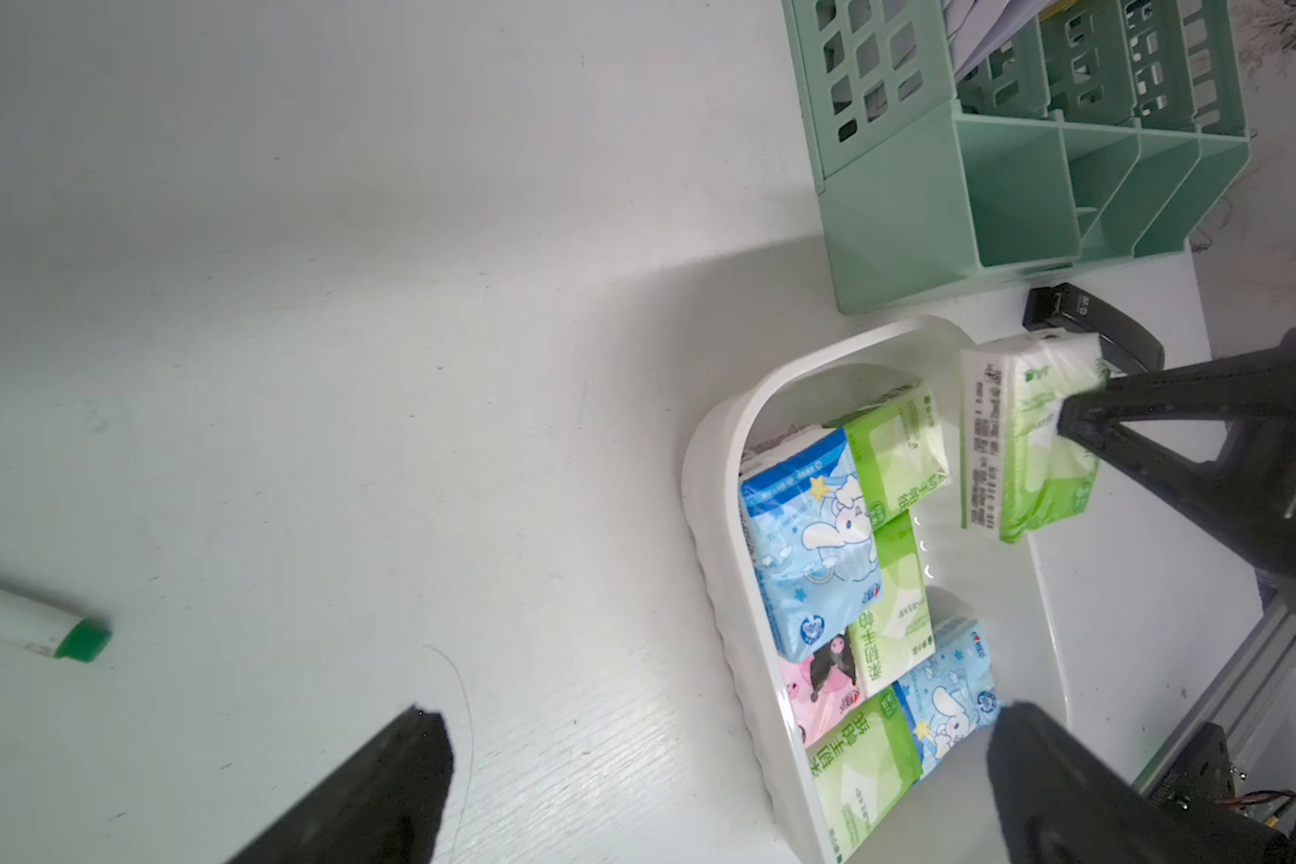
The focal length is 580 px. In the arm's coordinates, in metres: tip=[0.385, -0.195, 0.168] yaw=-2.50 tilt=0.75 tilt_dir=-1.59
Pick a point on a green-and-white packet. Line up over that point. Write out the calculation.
Green-and-white packet: at (1024, 442)
Going straight down, the gripper lands at: (524, 577)
Gap right in the picture ~ 0.157 m
Gap up in the picture ~ 0.050 m
Picture right, in the arm's axes = (cos(yaw), sin(yaw)) = (cos(-2.50), sin(-2.50)) = (-0.801, -0.598)
Picture up, in the arm's axes = (-sin(yaw), cos(yaw)) = (0.598, -0.801)
Move = gap right * picture right + gap up * picture up = 0.157 * (-0.801, -0.598) + 0.050 * (0.598, -0.801) = (-0.096, -0.134) m
Goal = tip + move = (0.385, -0.195) + (-0.096, -0.134) = (0.289, -0.329) m
Length of the move = sqrt((-0.096)**2 + (-0.134)**2) = 0.165 m
Lined up before the move (within 0.02 m)? 0.165 >= 0.02, so no
